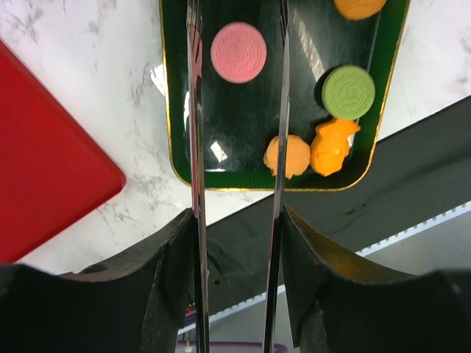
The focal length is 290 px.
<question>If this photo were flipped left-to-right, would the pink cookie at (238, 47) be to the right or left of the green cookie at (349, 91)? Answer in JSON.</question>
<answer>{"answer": "right"}</answer>
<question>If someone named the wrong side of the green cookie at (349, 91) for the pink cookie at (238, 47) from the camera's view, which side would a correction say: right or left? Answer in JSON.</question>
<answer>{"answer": "left"}</answer>
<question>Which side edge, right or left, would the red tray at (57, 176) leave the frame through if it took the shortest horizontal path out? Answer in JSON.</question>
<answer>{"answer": "left"}</answer>
